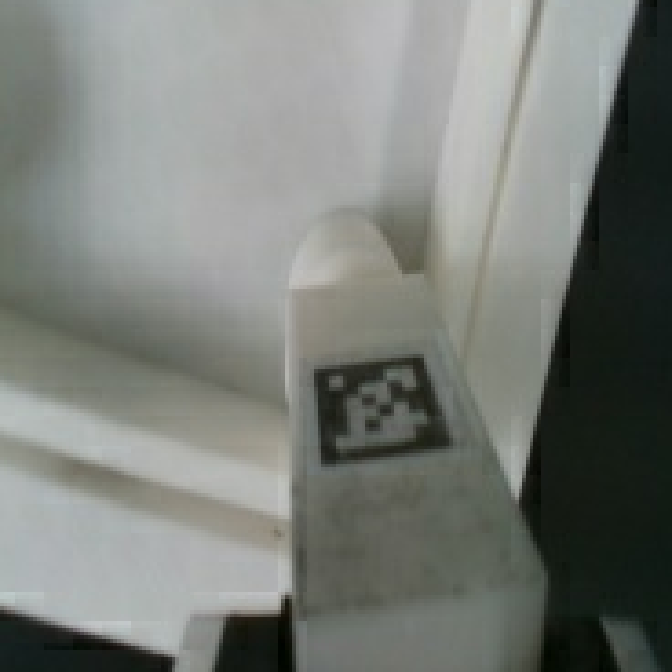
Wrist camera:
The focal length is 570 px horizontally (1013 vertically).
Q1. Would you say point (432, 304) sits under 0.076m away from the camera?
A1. No

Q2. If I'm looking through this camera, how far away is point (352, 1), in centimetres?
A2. The depth is 14.6cm.

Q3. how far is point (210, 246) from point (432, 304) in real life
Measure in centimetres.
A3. Straight line: 6.5cm.

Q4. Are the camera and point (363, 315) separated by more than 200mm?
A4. No

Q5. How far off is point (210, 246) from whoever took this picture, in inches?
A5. It's 6.1in away.

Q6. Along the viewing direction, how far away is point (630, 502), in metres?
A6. Around 0.179m.

